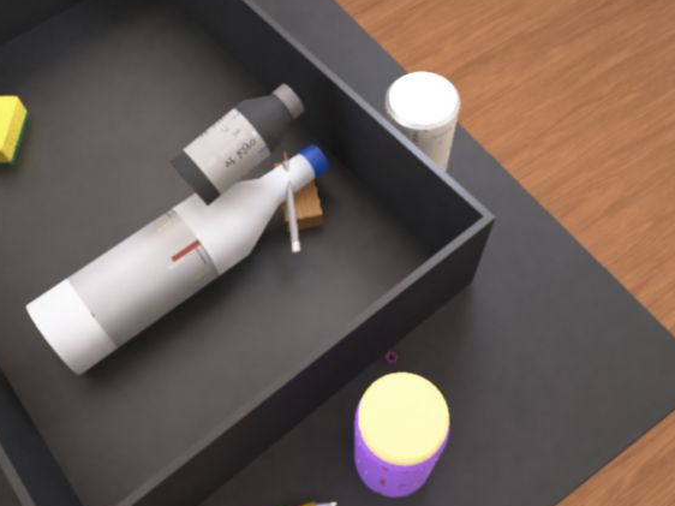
(1) Where along the depth axis is the spot at (x=177, y=55), counting from the camera, in mm?
Solution: From where the picture was taken, the spot at (x=177, y=55) is about 787 mm away.
(2) From the camera's point of view, is the bottle @ (x=162, y=265) more than 900 mm away? True or false?
Solution: false
(3) Is the separation between the jar @ (x=399, y=433) and the camera under 700 mm? True or false?
Solution: true
(4) the depth at the pencil @ (x=291, y=207), in mm?
Solution: The camera sees the pencil @ (x=291, y=207) at a depth of 634 mm.
(5) So how far away from us is the spot at (x=159, y=28) in this picture, in mm?
Solution: In this image, the depth of the spot at (x=159, y=28) is roughly 809 mm.
(6) The spot at (x=370, y=9) from the pencil @ (x=291, y=207), distance, in mm?
Solution: A string stretched from the spot at (x=370, y=9) to the pencil @ (x=291, y=207) would measure 1338 mm.
(7) I need to know which of the spot at (x=417, y=470) and the spot at (x=252, y=84) is farther from the camera.
Solution: Checking the spot at (x=417, y=470) against the spot at (x=252, y=84), the farther from the camera turns out to be the spot at (x=252, y=84).
(8) What depth would a depth sensor at the camera report for the spot at (x=370, y=9), in mm?
Solution: The estimated depth of the spot at (x=370, y=9) from the camera is 1813 mm.
